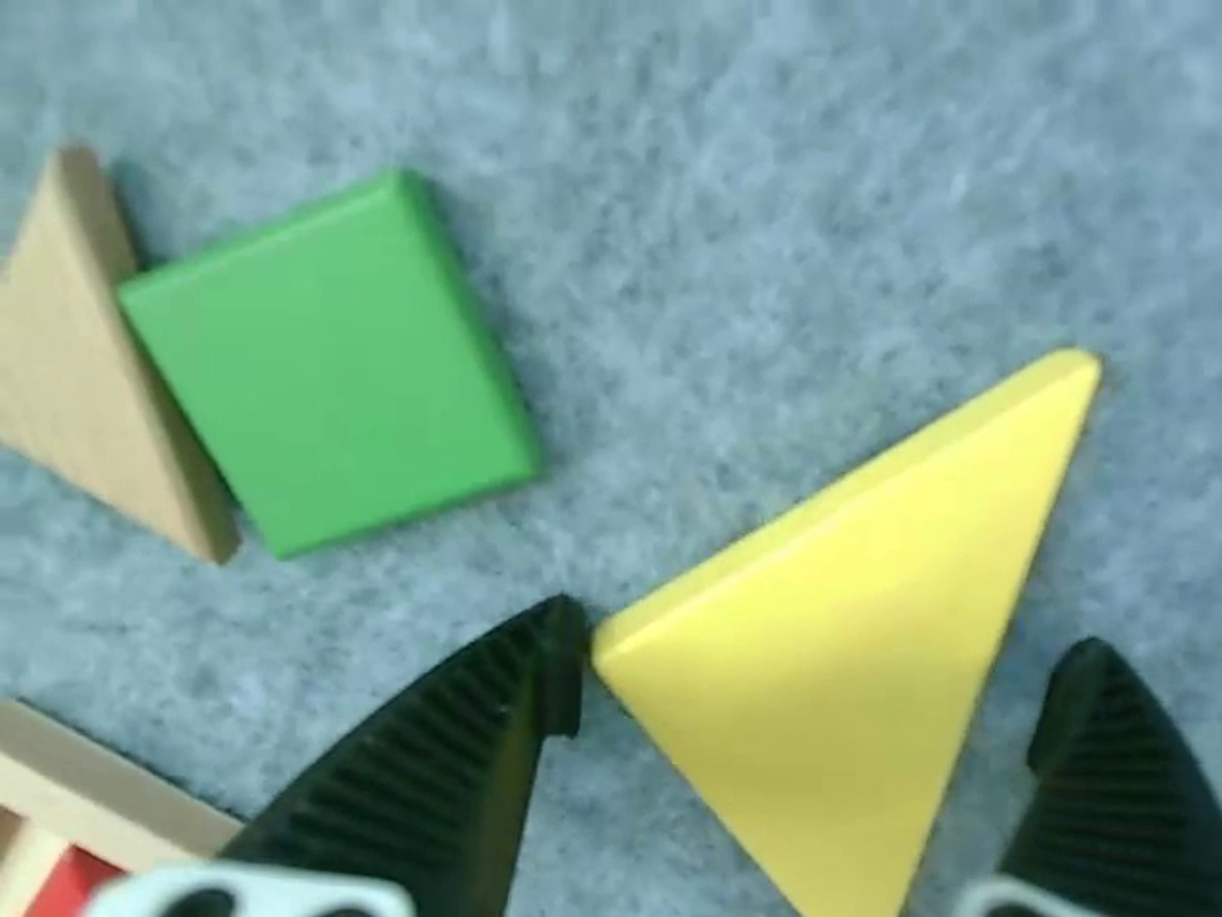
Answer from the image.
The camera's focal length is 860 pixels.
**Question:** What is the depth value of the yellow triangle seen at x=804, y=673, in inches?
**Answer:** 4.2

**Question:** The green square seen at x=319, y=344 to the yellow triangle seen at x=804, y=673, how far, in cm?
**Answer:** 6.8

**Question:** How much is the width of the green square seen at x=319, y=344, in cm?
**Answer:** 3.5

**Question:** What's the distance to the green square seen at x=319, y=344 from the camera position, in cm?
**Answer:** 9.2

